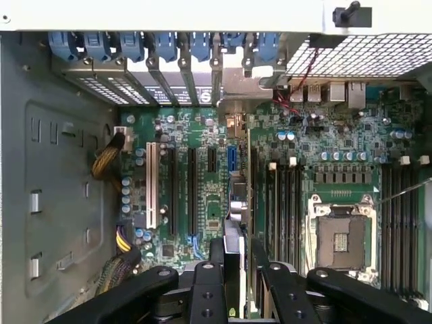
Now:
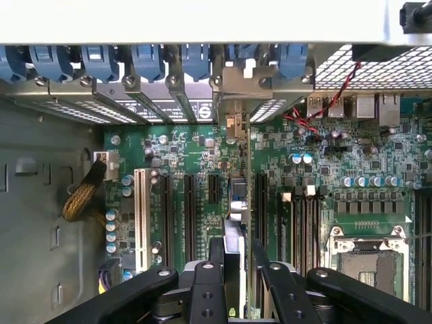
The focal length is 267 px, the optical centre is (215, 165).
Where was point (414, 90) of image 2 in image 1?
[376, 78]
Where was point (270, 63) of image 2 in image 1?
[253, 50]
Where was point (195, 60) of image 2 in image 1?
[199, 46]
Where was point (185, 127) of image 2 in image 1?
[189, 109]
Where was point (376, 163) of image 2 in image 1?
[349, 142]
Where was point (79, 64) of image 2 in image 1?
[115, 49]
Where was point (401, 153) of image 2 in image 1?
[370, 133]
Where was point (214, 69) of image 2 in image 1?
[213, 54]
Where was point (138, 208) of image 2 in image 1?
[149, 175]
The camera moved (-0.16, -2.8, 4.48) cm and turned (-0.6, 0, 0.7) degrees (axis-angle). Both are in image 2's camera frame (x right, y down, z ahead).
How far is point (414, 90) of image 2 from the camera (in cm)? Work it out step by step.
Same point in image 1: (376, 78)
Lens distortion: small
Without the rotation = (376, 78) rotated by (0.6, 0, -0.7) degrees = (375, 73)
Shift in x = 375 − 414 = -39 px
Pixels from centre = 375 − 215 = 160 px
Depth = (focal length × move right − pixels from centre × move ahead) / shift = (267 × (-0.16) − 160 × 4.48) / (-39) = (-42.72 − 716.8) / (-39) = -759.52 / (-39) = 19.5 cm
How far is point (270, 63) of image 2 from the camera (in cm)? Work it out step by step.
Same point in image 1: (253, 50)
Lens distortion: small
Without the rotation = (253, 50) rotated by (0.6, 0, -0.7) degrees = (252, 46)
Shift in x = 252 − 270 = -18 px
Pixels from centre = 252 − 215 = 37 px
Depth = (focal length × move right − pixels from centre × move ahead) / shift = (267 × (-0.16) − 37 × 4.48) / (-18) = (-42.72 − 165.76) / (-18) = -208.48 / (-18) = 11.6 cm
